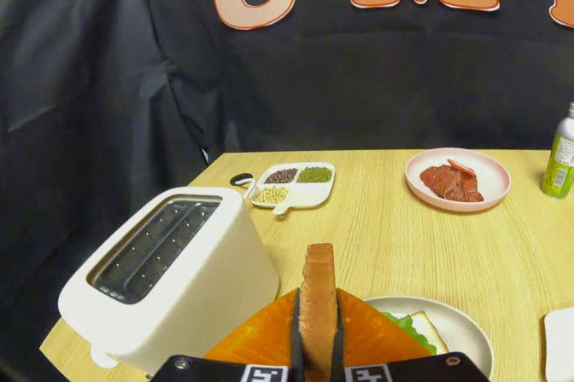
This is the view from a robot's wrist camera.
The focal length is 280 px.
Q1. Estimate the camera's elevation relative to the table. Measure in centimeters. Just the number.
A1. 30.6

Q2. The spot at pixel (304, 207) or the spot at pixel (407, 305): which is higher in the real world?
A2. spot at pixel (407, 305)

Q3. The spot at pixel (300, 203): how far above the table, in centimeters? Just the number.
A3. 1.6

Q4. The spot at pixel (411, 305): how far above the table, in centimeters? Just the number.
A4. 3.1

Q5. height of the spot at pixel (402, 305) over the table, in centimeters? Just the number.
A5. 3.0

